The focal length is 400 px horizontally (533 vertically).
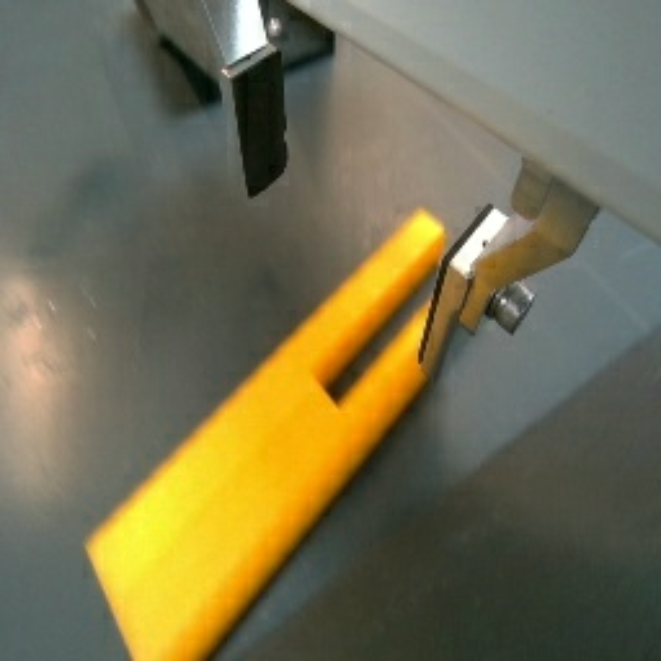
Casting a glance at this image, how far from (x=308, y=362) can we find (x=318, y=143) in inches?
4.49

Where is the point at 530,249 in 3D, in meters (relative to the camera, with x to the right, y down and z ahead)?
(0.046, -0.013, 0.088)

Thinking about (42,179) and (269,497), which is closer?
(269,497)

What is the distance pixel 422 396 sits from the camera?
14.8 centimetres

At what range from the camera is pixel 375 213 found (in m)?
0.192

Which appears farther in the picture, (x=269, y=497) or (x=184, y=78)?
(x=184, y=78)

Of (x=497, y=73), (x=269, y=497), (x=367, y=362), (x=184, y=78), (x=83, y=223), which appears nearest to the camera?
(x=497, y=73)

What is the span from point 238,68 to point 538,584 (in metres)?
0.135

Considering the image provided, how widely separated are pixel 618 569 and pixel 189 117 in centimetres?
24.1

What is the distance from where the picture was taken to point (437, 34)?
64 millimetres

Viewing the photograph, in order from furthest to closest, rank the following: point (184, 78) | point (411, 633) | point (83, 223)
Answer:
1. point (184, 78)
2. point (83, 223)
3. point (411, 633)

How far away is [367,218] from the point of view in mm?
191

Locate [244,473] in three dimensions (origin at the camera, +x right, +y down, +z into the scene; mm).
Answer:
(-24, 33, 122)

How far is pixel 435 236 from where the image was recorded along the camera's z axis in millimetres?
164

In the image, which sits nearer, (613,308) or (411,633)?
(411,633)

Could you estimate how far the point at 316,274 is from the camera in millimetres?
176

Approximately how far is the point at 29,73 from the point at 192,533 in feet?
0.885

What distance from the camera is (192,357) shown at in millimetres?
159

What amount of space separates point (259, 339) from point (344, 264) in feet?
0.150

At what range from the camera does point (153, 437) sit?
5.68 inches

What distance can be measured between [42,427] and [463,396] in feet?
0.510

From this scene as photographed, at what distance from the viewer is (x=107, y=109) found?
0.238 meters

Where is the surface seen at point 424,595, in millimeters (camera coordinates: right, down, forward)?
(24, 47, 95)
